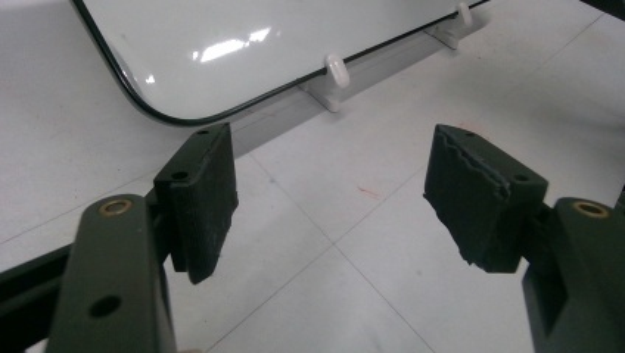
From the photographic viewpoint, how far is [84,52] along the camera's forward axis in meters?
0.213

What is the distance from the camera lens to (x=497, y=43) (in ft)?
1.115

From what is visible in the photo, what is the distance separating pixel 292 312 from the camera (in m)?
0.146

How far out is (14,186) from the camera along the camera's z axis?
0.503ft

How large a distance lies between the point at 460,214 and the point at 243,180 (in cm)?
12.0

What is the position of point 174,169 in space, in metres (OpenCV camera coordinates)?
(-0.035, -0.002, 0.081)

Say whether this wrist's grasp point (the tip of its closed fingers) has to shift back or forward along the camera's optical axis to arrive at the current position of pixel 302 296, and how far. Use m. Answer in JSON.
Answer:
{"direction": "forward", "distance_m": 0.043}

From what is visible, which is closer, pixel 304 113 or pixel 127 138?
pixel 127 138

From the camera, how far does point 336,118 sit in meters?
0.225

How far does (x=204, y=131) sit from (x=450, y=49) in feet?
0.949

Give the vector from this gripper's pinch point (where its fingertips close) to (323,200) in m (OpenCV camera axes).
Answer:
(0.002, 0.018, 0.076)

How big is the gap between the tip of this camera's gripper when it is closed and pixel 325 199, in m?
0.079

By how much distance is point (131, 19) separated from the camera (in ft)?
0.463

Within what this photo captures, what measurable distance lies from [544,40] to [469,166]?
392 mm

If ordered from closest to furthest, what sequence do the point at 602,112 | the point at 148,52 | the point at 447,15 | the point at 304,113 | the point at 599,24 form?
the point at 148,52 < the point at 304,113 < the point at 447,15 < the point at 602,112 < the point at 599,24

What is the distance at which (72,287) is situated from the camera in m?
0.055

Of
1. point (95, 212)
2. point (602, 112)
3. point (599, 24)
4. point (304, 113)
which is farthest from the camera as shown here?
point (599, 24)

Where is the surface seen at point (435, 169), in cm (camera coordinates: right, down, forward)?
(4.1, -0.2, 10.6)

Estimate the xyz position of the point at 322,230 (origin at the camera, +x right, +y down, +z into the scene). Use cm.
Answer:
(0.5, 2.9, 17.3)

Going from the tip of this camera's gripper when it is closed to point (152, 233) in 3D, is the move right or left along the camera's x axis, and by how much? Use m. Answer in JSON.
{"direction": "left", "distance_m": 0.040}

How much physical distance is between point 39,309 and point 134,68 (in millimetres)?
112

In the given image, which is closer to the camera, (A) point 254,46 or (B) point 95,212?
(B) point 95,212

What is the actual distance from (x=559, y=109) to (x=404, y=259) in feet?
0.782

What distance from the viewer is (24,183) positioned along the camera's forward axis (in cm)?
15.5

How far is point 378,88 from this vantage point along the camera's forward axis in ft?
0.828

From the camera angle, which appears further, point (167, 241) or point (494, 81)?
point (494, 81)
